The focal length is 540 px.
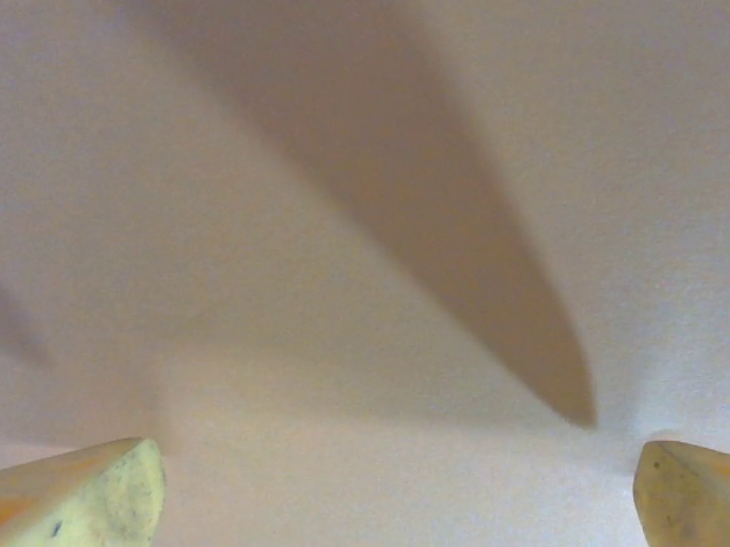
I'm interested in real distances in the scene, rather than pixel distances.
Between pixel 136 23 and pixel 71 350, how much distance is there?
0.187 ft

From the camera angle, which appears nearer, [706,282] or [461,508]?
[706,282]

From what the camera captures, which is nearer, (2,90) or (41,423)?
(2,90)

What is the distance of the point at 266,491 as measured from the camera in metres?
0.105

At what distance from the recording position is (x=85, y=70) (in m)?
0.080

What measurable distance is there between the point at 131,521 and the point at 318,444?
3.2 cm

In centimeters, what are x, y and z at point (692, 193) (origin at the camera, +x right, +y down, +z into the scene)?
(4.9, -1.2, 7.7)

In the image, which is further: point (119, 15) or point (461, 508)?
point (461, 508)

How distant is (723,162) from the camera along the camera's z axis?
0.075 m

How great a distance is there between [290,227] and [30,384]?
2.33 inches

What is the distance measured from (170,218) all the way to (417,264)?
1.57 inches

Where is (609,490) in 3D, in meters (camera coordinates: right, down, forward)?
(0.045, 0.040, 0.097)

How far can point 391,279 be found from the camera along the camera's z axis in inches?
3.40

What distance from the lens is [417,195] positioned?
0.266ft

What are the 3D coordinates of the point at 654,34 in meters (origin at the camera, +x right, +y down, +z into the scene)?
(0.039, -0.033, 0.070)

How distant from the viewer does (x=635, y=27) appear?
0.070 m

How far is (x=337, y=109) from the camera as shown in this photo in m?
0.078

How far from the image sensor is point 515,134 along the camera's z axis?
0.251ft

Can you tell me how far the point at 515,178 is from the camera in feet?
0.258

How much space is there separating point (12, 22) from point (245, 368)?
0.063 m

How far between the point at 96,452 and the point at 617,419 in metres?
0.087
